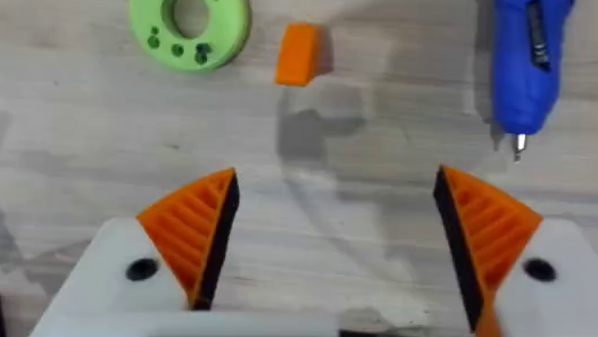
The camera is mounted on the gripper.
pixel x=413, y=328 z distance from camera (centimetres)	39.4
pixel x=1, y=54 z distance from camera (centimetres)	36.5
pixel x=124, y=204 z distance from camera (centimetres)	39.2
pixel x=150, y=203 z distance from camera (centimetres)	38.9
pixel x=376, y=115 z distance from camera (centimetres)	34.1
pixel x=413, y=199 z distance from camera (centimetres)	35.7
